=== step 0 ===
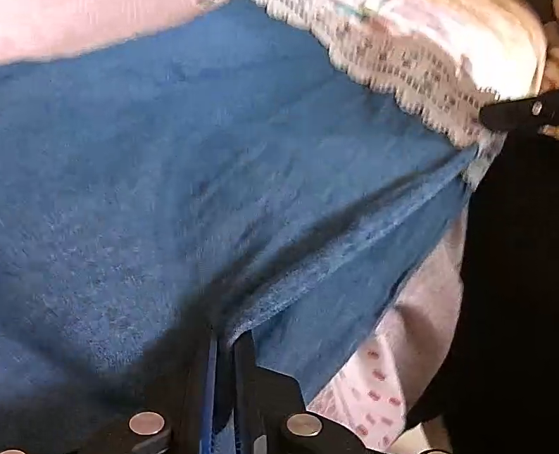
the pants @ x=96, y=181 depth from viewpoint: 15.0 centimeters
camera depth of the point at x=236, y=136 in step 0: 18.8 centimeters
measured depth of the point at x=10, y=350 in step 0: 10.3 centimeters
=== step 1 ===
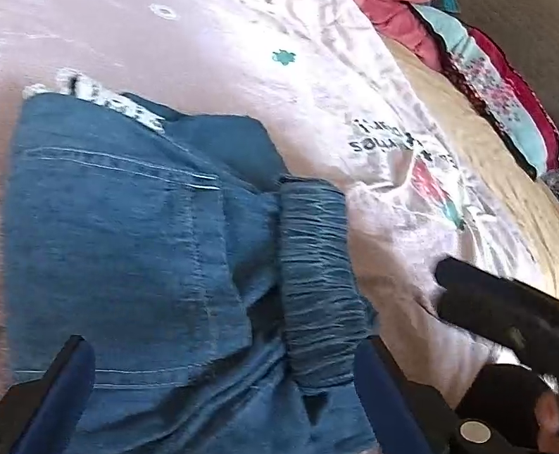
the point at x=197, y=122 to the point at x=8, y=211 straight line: 14.0 centimeters
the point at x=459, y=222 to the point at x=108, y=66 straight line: 36.5 centimeters
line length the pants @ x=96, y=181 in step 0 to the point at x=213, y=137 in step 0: 5.6 centimeters
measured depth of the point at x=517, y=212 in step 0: 22.3 centimeters
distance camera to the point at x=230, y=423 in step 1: 13.9 centimeters
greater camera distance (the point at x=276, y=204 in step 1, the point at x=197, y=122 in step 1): the point at x=197, y=122 in step 1
